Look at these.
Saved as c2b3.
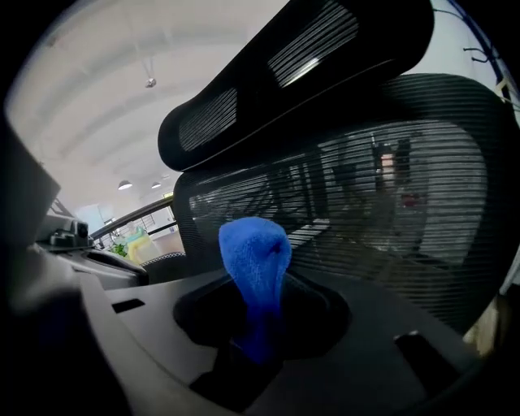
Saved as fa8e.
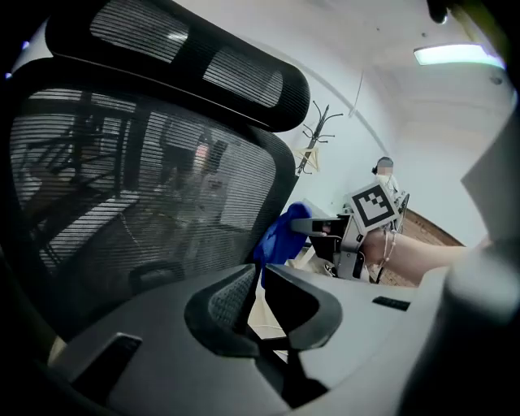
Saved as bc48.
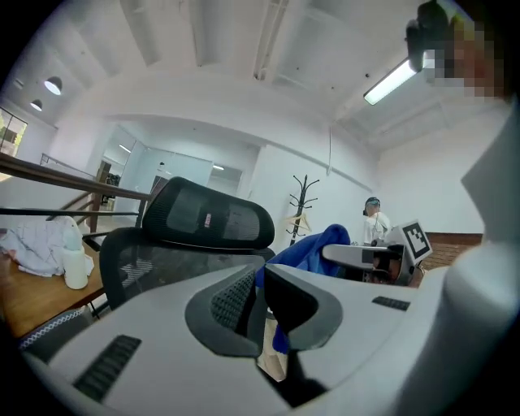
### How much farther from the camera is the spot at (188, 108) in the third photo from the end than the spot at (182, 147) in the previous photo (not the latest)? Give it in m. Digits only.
0.031

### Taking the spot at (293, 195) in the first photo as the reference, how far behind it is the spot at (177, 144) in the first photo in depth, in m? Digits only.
0.060

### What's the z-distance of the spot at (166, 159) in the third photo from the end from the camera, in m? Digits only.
0.192

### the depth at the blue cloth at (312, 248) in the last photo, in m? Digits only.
0.164

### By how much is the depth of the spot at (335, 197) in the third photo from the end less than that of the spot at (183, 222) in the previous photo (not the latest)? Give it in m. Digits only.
0.070

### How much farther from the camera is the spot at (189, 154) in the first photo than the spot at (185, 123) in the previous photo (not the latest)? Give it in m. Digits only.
0.054

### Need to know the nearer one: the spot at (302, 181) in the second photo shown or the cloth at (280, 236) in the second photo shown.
cloth at (280, 236) in the second photo shown

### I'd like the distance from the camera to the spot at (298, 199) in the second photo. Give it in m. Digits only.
1.540

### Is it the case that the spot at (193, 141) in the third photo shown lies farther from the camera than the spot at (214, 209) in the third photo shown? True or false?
true

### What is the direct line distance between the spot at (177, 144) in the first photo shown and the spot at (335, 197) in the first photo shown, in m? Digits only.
0.254

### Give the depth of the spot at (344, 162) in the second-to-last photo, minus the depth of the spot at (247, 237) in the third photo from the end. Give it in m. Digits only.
1.356

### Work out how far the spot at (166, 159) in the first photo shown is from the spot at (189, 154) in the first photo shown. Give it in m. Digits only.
0.063

